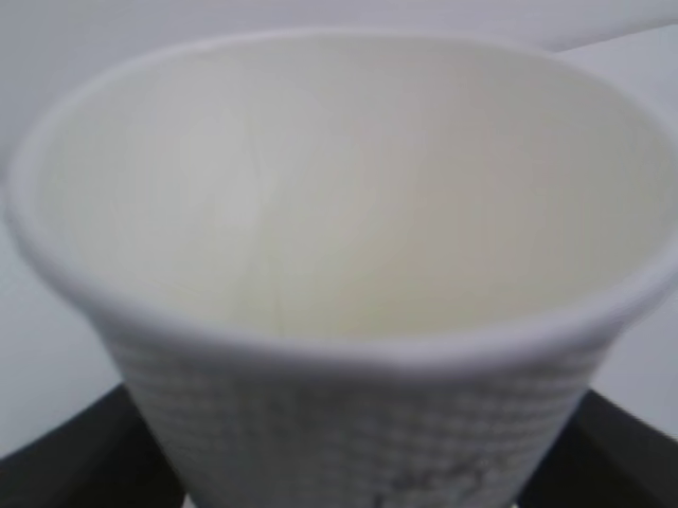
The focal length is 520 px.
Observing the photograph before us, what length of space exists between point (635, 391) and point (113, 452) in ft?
0.638

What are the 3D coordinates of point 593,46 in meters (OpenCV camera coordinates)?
(0.252, -0.189, 0.521)

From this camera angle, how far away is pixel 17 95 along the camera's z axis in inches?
10.28

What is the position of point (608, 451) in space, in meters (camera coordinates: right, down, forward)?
(0.036, 0.029, 0.071)

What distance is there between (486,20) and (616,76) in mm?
132

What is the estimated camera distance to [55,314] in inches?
8.10

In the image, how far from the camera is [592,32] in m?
0.534

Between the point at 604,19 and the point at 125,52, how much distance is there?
475 millimetres

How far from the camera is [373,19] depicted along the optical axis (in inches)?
14.36

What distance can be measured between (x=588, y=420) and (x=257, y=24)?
0.297 m

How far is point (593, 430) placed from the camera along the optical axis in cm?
7.5

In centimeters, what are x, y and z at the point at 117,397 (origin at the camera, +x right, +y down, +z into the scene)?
(-3.6, 2.6, 8.5)

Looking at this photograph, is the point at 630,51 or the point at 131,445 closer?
the point at 131,445

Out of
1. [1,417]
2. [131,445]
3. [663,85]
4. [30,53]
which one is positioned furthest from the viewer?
[663,85]

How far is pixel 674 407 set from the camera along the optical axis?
195 mm

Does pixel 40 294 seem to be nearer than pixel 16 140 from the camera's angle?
Yes

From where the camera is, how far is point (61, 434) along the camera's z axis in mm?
75

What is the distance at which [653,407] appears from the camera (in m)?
0.195

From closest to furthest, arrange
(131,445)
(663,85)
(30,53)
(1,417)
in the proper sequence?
(131,445), (1,417), (30,53), (663,85)

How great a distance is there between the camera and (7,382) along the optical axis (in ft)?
0.594

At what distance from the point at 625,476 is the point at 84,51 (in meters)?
0.289

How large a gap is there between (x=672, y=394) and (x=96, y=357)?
21.7cm

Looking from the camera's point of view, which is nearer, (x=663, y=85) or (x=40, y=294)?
(x=40, y=294)
